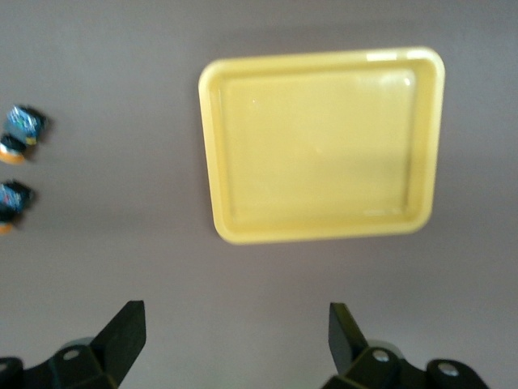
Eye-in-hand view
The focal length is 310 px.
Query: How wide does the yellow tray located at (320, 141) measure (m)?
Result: 0.333
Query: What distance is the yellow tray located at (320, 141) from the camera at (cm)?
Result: 47.0
